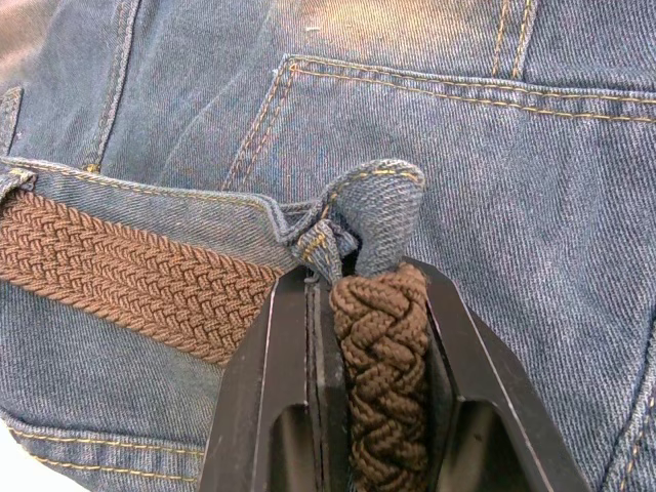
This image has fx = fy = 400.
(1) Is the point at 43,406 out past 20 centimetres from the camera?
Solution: no
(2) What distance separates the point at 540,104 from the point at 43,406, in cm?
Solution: 16.5 centimetres
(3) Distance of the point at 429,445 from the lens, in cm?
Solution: 6.2 centimetres
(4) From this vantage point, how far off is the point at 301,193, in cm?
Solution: 12.6 centimetres
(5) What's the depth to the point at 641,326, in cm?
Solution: 8.4 centimetres
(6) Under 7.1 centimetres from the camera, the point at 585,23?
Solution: no
